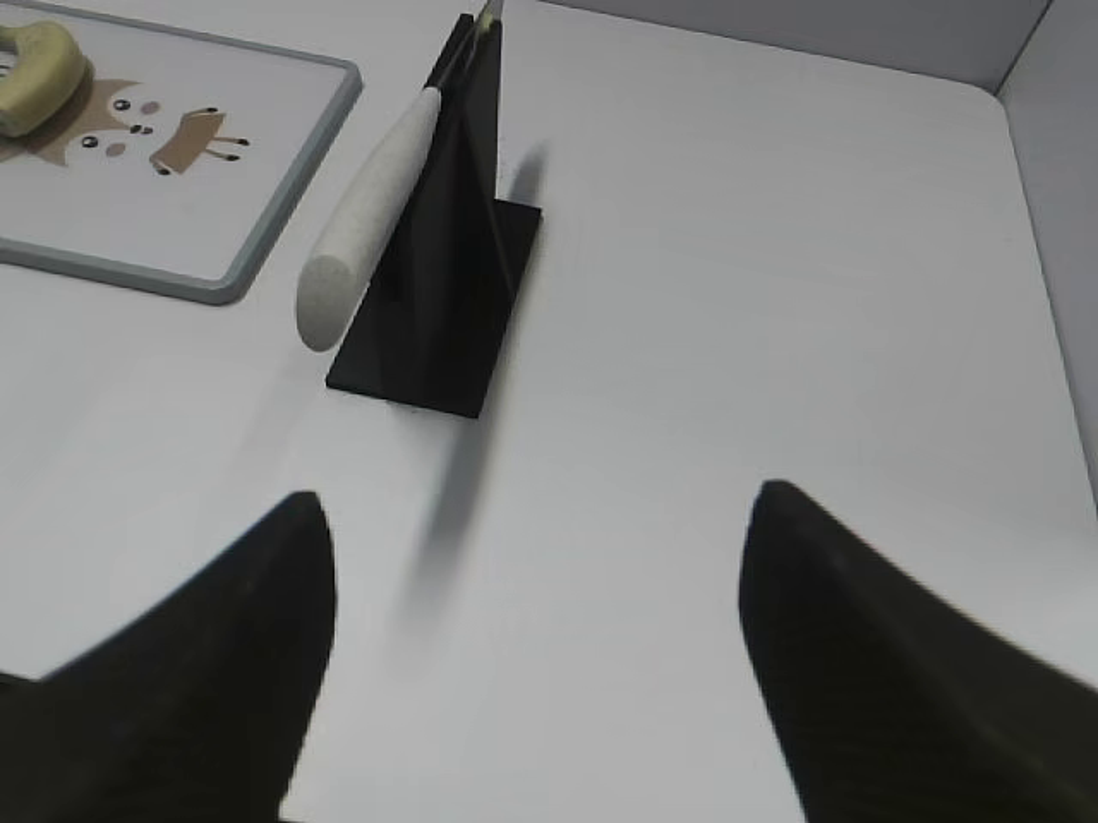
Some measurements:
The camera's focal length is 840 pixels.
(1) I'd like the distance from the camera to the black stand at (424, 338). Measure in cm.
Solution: 38.6 centimetres.
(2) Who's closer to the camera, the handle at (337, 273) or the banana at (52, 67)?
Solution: The handle.
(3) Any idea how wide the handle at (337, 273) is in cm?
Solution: 2.1 centimetres.
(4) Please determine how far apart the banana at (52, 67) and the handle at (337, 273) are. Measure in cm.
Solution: 36.3 centimetres.
